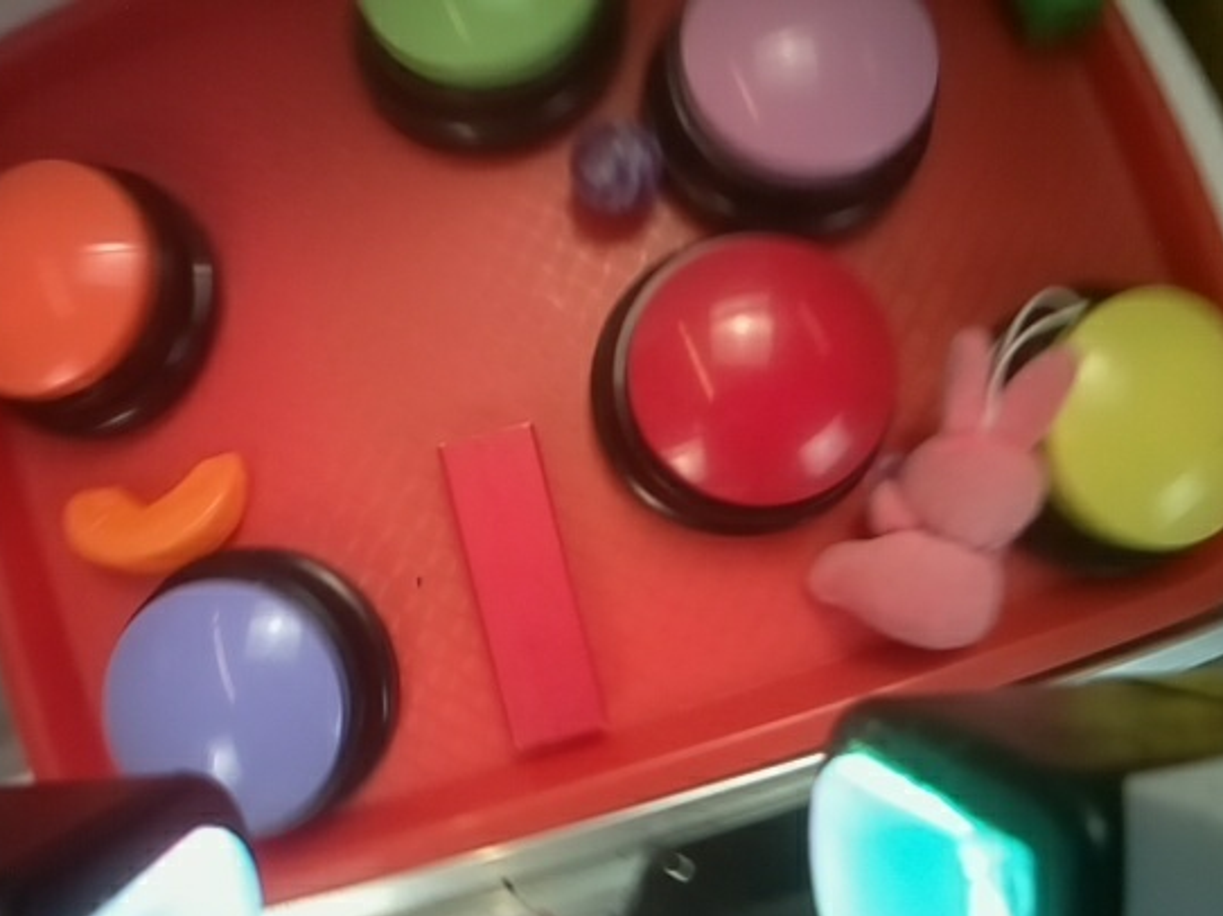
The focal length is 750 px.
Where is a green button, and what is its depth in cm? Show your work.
Position in the image: (456, 43)
Edges: (384, 45), (576, 45)
Size in the image = 576 − 384 = 192 px
Real size ≈ 5.3 cm
Distance from the camera = focal length × real size ÷ size in the image = 750 × 5.3 ÷ 192 = 20.7 cm
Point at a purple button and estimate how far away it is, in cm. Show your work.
Position in the image: (808, 89)
Edges: (687, 92), (935, 92)
Size in the image = 935 − 687 = 248 px
Real size ≈ 6.5 cm
Distance from the camera = focal length × real size ÷ size in the image = 750 × 6.5 ÷ 248 = 19.7 cm
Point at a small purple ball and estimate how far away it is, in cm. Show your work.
Position in the image: (617, 156)
Edges: (617, 122), (617, 215)
Size in the image = 215 − 122 = 93 px
Real size ≈ 2.4 cm
Distance from the camera = focal length × real size ÷ size in the image = 750 × 2.4 ÷ 93 = 19.4 cm
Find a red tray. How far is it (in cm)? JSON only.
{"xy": [416, 294], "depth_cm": 23.1}
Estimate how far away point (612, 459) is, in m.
0.222
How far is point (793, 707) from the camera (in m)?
0.216
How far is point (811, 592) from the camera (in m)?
0.225
